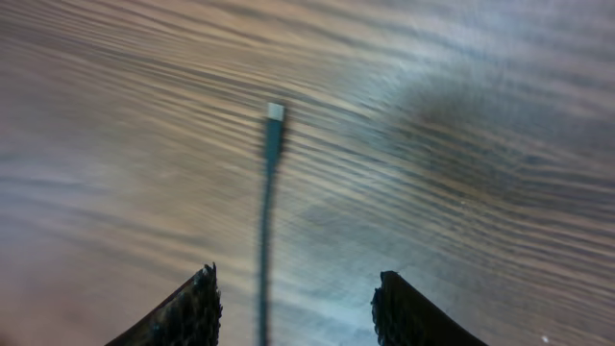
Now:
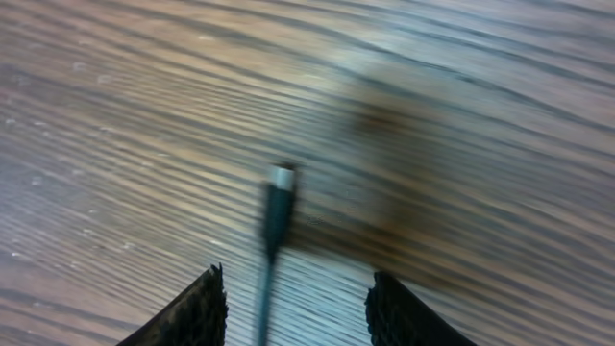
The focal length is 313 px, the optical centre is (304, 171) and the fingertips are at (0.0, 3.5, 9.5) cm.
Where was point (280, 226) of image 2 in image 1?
[275, 148]
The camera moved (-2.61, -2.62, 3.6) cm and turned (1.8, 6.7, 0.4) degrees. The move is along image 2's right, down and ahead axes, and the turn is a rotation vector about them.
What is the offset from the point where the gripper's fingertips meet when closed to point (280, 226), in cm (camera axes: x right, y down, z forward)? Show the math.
Match in image 1: (275, 148)
Lens distortion: small
Without the rotation = (275, 148) rotated by (-1.8, -6.7, -0.4) degrees = (237, 158)
Parallax in y = 158 − 226 = -68 px
Pixels from centre = 158 − 171 = -13 px
Depth = (focal length × move down − pixels from centre × move ahead) ÷ parallax = (313 × (-2.62) − (-13) × 3.6) ÷ (-68) = (-820.06 − (-46.8)) ÷ (-68) = -773.26 ÷ (-68) = 11.4 cm
Right of the camera = (x − centre x) × depth ÷ focal length = (280 − 304) × 11.4 ÷ 313 = -0.9 cm
Down from the camera = (y − centre y) × depth ÷ focal length = (226 − 171) × 11.4 ÷ 313 = 2.0 cm
Offset = (right, down, depth) − fingertips = (-0.9, 2.0, 11.4) − (0.0, 3.5, 9.5) = (-0.9, -1.5, 1.9) cm
Would closing now pinch that exact spot? no
